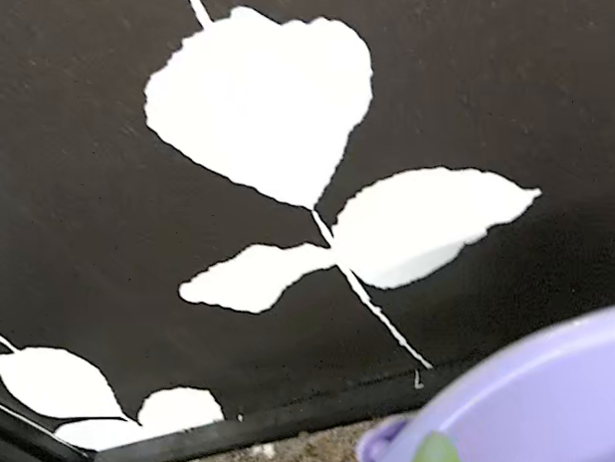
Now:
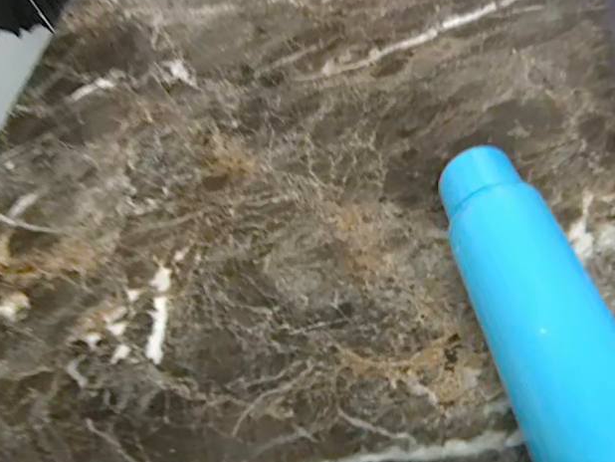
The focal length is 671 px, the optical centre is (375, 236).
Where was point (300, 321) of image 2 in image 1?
out of view
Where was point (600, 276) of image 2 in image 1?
out of view
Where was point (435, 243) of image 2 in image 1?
out of view
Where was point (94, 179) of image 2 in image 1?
out of view
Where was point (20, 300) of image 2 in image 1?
out of view
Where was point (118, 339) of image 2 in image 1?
out of view
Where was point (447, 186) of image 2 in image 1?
out of view
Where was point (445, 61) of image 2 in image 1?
out of view
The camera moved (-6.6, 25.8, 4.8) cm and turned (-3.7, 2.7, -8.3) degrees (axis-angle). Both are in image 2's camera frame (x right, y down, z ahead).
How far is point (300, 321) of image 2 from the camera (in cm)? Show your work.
In image 1: out of view, so can't triangulate
Estimated depth ≈ 22.3 cm
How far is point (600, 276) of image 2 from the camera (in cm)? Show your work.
In image 1: out of view, so can't triangulate
Estimated depth ≈ 20.0 cm
